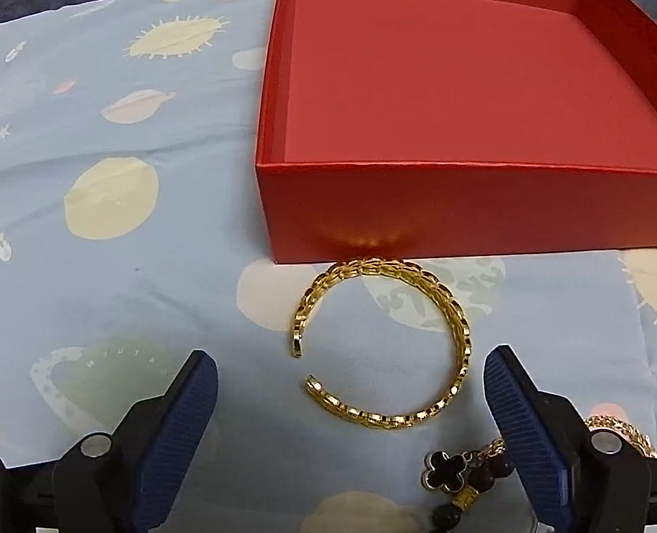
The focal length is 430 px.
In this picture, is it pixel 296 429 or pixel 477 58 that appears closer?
pixel 296 429

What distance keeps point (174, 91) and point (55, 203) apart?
86mm

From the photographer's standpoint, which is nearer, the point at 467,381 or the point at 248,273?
the point at 467,381

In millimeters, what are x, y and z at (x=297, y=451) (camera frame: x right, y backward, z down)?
(-9, -120, 55)

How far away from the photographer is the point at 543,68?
0.748 ft

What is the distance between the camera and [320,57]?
0.223 m

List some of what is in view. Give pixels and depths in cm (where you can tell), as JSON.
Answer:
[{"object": "gold bangle", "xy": [387, 341]}, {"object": "red box", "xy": [490, 207], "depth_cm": 12.9}]

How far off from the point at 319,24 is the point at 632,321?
0.240m

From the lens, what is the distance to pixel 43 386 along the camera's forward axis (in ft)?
0.412

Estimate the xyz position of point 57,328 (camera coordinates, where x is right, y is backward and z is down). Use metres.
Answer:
(-0.100, -0.137, 0.024)

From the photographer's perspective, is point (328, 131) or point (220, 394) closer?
point (220, 394)

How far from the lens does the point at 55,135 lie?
19.0 cm

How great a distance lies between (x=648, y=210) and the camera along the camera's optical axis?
0.133 m

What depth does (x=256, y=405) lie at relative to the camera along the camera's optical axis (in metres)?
0.127

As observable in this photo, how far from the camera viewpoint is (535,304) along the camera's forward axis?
0.145 m

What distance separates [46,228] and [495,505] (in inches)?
7.84

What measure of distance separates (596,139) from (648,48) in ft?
0.331

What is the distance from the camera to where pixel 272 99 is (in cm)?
14.6
